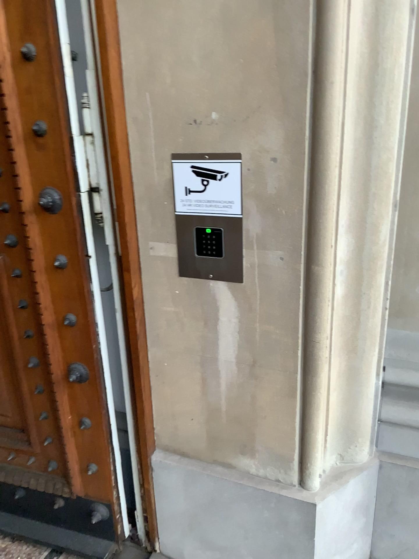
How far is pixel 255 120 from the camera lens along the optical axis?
113 centimetres

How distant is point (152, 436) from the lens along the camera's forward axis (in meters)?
1.62

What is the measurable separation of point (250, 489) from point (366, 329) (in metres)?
0.62

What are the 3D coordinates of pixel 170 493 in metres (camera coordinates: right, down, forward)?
(-0.13, 0.77, 1.63)

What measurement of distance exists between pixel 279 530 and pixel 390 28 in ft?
4.79

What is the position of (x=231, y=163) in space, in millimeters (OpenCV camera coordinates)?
(58, -281, 1192)

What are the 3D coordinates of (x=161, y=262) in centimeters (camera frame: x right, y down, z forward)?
(-14, -3, 138)

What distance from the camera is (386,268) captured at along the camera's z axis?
53.1 inches

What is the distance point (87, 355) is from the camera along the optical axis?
1.49 metres

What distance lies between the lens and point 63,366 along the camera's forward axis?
152 cm

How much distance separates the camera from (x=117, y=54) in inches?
47.9

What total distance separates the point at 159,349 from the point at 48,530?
3.07 feet

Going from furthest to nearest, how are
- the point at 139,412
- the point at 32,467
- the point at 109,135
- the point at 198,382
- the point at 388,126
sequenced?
the point at 32,467, the point at 139,412, the point at 198,382, the point at 109,135, the point at 388,126

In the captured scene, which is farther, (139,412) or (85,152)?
(139,412)

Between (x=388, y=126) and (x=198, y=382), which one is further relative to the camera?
(x=198, y=382)

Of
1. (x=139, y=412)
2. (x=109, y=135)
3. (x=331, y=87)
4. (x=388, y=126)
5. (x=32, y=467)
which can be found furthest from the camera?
(x=32, y=467)

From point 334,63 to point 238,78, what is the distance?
0.22 meters

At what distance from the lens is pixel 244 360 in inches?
53.7

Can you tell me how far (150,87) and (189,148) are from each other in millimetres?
188

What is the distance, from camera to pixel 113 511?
5.57ft

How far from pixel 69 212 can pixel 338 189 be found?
0.75 meters

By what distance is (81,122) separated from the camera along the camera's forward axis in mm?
1441

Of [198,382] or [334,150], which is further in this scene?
[198,382]
